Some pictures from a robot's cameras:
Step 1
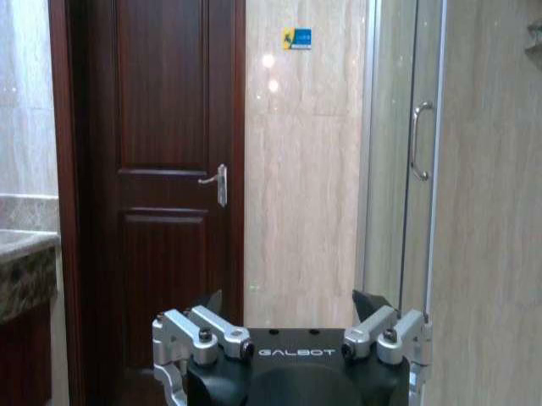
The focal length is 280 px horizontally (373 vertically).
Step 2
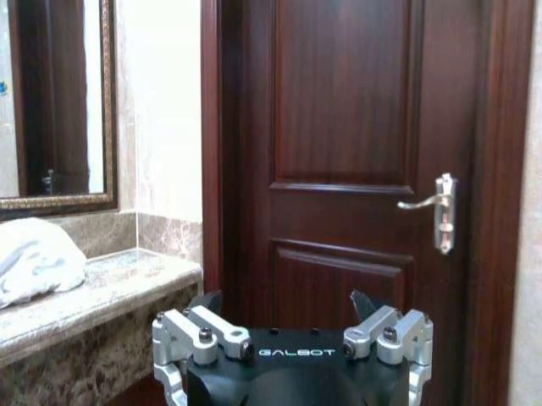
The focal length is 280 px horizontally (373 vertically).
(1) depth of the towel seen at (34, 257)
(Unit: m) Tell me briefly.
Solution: Approximately 0.70 meters.
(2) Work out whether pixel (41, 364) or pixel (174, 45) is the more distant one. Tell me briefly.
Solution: I'd go with pixel (174, 45).
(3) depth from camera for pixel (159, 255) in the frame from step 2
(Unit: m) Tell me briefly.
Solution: About 1.05 meters from the camera.
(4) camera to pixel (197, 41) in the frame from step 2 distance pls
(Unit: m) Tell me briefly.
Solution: Close to 0.95 meters.
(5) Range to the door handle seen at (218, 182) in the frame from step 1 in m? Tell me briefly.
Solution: Depth: 1.32 meters.
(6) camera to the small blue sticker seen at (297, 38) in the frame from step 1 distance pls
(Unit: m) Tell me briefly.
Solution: 1.18 meters, roughly.
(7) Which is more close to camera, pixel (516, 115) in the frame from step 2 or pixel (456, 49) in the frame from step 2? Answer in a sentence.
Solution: It looks like pixel (516, 115) in the frame from step 2 is nearer.
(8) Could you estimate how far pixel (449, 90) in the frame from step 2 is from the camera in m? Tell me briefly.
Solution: Around 0.67 meters.
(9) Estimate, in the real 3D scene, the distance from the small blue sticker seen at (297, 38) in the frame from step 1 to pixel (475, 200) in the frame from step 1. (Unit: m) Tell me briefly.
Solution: It comes to 0.95 meters.
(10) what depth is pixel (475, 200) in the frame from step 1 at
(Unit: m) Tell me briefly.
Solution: 1.21 meters, roughly.
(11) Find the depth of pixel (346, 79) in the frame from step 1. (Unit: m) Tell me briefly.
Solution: Close to 1.19 meters.
